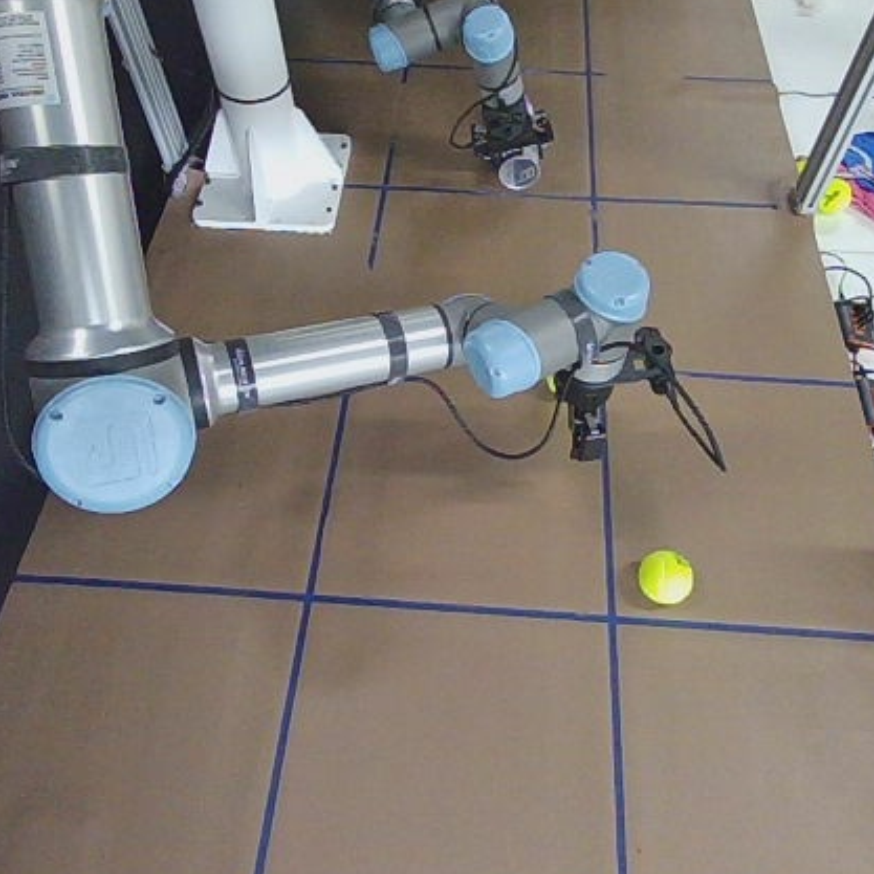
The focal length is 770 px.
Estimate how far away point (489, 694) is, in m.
0.953
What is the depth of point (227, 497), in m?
1.104
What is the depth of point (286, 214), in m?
1.410
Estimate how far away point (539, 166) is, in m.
1.492
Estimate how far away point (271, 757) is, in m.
0.912
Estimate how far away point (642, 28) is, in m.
1.794
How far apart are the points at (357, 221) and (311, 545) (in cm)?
63.5
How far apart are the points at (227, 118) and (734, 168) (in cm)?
95.7
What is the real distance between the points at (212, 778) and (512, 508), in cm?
50.0
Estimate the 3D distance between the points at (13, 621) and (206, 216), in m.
0.746
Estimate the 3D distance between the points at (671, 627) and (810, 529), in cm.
25.4
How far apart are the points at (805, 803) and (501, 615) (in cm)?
40.3
